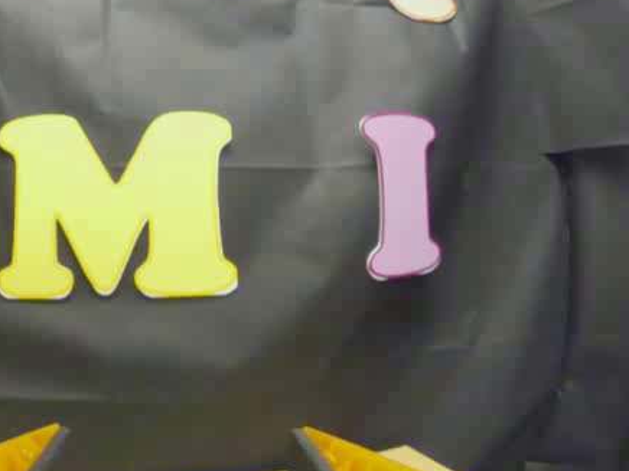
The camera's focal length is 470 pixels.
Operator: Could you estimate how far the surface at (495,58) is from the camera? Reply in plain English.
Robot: Looks like 95.6 cm.
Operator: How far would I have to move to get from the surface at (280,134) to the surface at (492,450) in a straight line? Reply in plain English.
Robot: Close to 85.8 cm.
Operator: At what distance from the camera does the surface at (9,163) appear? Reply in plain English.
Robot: I'd say 58.5 cm.
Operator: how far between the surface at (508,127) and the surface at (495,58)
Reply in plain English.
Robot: approx 19.6 cm
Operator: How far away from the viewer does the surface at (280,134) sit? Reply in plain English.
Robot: Looks like 75.9 cm.
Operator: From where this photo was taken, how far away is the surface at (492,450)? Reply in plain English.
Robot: Roughly 86.5 cm.
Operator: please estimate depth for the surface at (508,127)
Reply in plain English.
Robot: 93.2 cm, roughly.
